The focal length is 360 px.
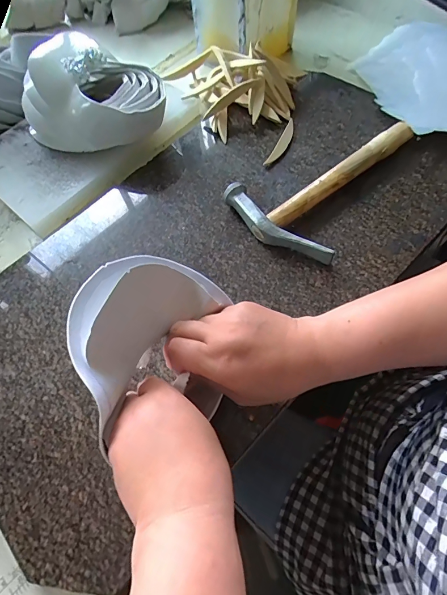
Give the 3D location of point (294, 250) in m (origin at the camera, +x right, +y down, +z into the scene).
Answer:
(0.077, -0.052, 0.390)

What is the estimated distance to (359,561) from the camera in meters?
0.352

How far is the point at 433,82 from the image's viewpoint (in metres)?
0.497

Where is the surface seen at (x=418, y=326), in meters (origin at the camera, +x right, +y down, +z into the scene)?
(0.140, 0.021, 0.257)

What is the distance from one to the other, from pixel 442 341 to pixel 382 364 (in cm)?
4.4

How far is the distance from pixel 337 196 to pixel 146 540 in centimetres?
38.1

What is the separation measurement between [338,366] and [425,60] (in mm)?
525

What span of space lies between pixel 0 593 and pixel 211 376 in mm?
263

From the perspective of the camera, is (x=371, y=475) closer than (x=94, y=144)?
Yes

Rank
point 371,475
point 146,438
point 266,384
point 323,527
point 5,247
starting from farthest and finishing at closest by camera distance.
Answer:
1. point 5,247
2. point 323,527
3. point 371,475
4. point 266,384
5. point 146,438

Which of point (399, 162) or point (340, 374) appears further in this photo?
point (399, 162)

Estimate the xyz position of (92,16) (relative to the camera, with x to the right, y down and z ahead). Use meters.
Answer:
(-0.262, -0.565, 0.717)

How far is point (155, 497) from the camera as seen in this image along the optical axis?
7.94 inches

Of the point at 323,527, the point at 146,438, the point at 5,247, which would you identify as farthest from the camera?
the point at 5,247

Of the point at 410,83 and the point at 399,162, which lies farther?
the point at 410,83

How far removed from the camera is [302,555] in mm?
397

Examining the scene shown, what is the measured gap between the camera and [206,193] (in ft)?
1.471

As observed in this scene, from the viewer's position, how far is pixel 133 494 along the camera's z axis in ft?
0.697

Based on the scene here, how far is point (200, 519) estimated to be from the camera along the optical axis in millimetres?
188

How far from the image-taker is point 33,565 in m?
0.289

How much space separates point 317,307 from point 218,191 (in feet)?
0.639

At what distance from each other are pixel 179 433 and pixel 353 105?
0.480 metres

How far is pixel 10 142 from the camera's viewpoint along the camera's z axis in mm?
515
